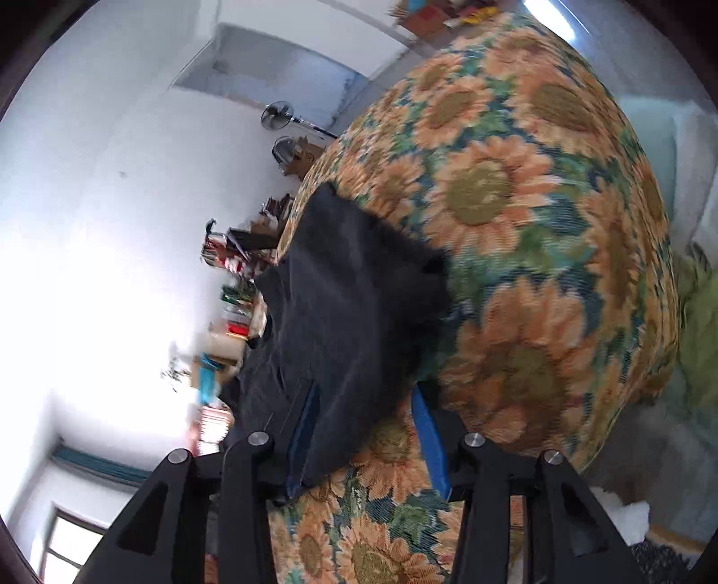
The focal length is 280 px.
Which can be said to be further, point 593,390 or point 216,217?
point 216,217

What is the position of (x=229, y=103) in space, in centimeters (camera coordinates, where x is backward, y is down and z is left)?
(-223.7, -241.9, 149.6)

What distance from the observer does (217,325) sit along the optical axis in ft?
7.533

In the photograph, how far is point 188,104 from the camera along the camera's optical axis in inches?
77.82

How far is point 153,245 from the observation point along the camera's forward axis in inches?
78.68

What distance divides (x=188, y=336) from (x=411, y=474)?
106.23 inches

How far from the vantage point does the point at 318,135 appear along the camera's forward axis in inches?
112.30

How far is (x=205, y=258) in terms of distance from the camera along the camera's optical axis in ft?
6.528

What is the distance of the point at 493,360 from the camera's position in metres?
0.105

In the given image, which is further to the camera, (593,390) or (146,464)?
(146,464)

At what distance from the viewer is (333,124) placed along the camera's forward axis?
3022 millimetres

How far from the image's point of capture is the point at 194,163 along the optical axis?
2.133 m

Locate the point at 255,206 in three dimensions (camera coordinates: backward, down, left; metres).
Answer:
(-2.537, -1.093, 1.070)

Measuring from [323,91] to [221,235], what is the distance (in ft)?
8.499

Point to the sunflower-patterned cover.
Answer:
(516, 225)

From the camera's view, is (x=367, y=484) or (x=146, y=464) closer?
(x=367, y=484)

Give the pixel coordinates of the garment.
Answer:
(350, 306)

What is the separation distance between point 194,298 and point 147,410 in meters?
1.246

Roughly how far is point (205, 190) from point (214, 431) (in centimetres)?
229.4
